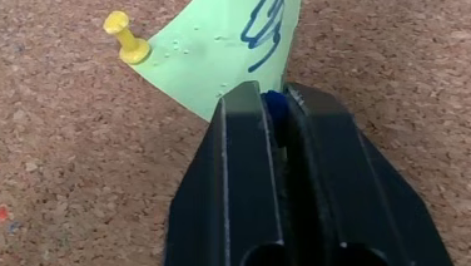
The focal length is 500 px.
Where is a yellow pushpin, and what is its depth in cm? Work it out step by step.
Pixel: (124, 39)
Edges: (107, 16), (142, 61)
Span in the image = √((142 - 107)² + (61 - 16)²) = 57 px
Actual span ≈ 1.4 cm
Distance = focal length × actual span / span in the image = 500 × 1.4 / 57 = 12.3 cm
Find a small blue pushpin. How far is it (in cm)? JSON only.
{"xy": [276, 108], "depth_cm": 9.7}
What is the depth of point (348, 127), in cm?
8.3
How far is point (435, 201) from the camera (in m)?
0.09
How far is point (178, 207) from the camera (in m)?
0.07
